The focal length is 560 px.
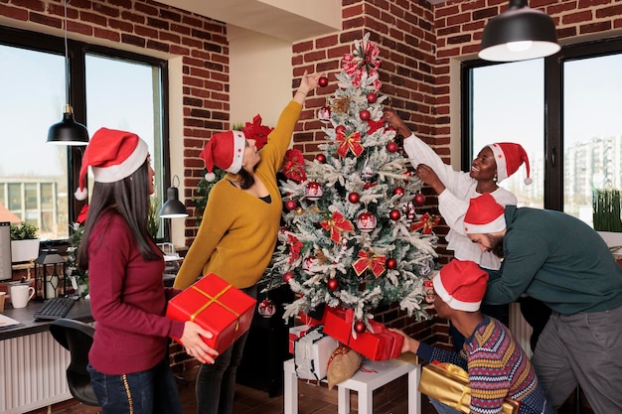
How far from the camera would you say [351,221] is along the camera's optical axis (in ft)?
9.34

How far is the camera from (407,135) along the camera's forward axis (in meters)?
3.23

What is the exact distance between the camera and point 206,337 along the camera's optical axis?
6.22 ft

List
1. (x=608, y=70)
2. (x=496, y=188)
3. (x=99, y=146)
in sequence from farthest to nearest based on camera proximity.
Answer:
(x=608, y=70), (x=496, y=188), (x=99, y=146)

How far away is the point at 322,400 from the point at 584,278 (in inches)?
77.1

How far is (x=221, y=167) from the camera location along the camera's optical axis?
9.02 feet

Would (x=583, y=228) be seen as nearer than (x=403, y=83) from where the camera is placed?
Yes

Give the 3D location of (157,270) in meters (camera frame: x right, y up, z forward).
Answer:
(-0.53, -0.22, 1.94)

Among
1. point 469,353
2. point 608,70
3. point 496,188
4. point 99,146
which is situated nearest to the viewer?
point 99,146

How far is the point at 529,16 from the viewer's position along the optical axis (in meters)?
2.18

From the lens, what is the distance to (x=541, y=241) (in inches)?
90.0

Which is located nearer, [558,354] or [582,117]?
[558,354]

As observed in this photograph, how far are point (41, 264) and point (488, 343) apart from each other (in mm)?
2532

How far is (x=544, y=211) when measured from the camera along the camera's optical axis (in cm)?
241

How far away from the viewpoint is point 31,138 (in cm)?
364

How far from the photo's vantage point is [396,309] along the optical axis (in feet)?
12.3

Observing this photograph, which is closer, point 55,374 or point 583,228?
point 583,228

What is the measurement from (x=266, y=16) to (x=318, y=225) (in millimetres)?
1322

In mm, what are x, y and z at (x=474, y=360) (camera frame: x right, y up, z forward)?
(626, -590, 2156)

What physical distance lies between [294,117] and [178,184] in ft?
5.16

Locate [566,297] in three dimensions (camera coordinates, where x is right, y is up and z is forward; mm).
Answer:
(1076, -380, 2369)

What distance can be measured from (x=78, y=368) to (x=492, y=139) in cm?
324

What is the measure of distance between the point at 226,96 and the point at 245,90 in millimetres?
229
